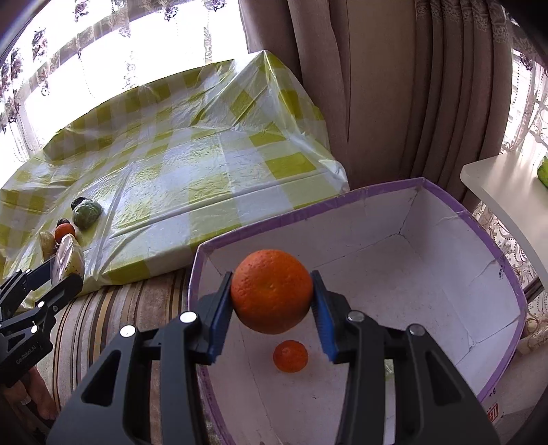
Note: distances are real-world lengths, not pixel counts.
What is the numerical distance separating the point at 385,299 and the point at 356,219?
11.9cm

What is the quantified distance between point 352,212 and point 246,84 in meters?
0.342

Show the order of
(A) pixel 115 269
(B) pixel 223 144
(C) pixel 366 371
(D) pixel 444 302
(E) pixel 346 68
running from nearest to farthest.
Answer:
(C) pixel 366 371, (A) pixel 115 269, (D) pixel 444 302, (B) pixel 223 144, (E) pixel 346 68

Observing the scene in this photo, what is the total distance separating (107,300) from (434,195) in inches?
16.86

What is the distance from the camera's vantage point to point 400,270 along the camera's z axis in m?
0.271

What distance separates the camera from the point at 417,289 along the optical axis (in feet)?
0.806

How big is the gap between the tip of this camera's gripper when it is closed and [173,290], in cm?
13.5

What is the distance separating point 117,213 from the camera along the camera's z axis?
257 mm

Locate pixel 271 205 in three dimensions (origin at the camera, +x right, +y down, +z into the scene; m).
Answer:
(-0.002, -0.022, 0.229)

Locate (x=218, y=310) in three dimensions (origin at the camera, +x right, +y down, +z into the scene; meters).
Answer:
(-0.024, 0.037, 0.085)

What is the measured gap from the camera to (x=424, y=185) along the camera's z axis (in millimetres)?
232

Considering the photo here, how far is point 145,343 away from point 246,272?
0.059 meters

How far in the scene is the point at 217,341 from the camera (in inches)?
2.94

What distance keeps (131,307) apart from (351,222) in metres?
0.273

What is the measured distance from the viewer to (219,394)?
120mm

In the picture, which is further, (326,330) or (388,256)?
(388,256)

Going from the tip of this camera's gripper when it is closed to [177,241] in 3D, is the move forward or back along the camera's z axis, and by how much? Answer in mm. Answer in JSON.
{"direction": "forward", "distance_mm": 77}

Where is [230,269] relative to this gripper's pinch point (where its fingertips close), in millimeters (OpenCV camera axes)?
(-50, 14, 106)

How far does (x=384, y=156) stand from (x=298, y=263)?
2.553 feet

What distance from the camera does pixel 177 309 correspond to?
0.594 feet

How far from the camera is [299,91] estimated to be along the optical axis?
12.72 inches

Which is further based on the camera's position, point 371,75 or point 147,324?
point 371,75

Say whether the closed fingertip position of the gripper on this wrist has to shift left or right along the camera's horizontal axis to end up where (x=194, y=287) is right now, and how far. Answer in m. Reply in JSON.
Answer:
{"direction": "left", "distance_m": 0.069}

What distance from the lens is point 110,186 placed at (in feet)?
1.075

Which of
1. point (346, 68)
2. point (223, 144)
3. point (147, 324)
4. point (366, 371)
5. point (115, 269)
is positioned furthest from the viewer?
point (346, 68)

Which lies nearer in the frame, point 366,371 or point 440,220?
point 366,371

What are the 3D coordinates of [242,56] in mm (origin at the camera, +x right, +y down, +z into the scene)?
(-87, -478, 451)
